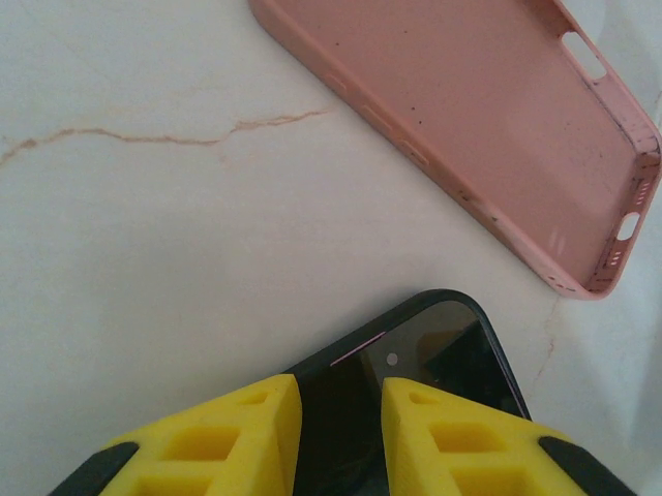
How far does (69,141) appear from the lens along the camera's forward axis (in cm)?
8.8

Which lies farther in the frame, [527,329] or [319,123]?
[527,329]

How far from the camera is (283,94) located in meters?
0.11

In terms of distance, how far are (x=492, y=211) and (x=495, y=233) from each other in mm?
11

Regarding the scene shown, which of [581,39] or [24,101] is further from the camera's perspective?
[581,39]

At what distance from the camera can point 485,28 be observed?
0.13 m

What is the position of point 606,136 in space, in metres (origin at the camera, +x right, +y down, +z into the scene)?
(0.103, -0.041, 0.151)

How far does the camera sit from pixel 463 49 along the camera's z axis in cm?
12.7

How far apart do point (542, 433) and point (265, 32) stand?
4.25 inches

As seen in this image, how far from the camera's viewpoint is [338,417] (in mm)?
98

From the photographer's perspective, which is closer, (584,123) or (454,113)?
(454,113)

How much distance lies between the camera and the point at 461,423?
70 mm

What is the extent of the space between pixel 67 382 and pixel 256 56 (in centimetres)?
8.8

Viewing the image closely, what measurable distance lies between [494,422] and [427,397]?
0.046 feet

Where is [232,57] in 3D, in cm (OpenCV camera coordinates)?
(-2.5, -4.8, 10.2)

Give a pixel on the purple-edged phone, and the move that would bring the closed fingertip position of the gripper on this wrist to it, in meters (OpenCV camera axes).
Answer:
[445, 346], offset (0.029, -0.008, 0.016)

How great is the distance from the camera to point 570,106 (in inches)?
5.65

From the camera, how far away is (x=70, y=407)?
85mm
